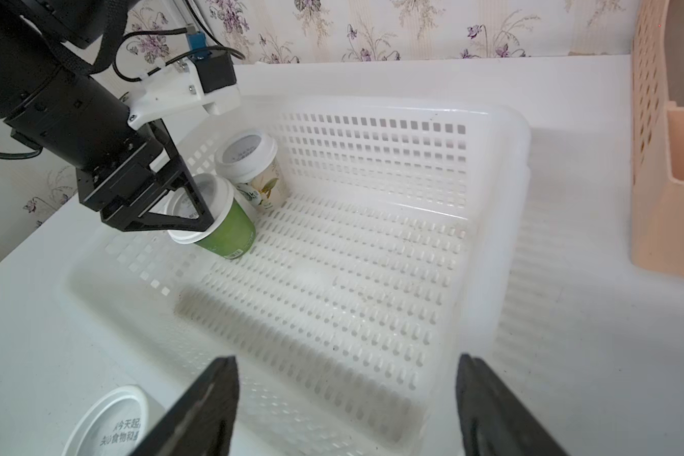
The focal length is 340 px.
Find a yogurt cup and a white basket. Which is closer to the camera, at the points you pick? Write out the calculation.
Yogurt cup: at (247, 163), depth ≈ 37.5 cm
White basket: at (366, 287), depth ≈ 31.8 cm
Depths: 31.8 < 37.5
Answer: white basket
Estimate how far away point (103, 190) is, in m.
0.251
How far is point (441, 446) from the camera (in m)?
0.147
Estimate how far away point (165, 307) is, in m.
0.363
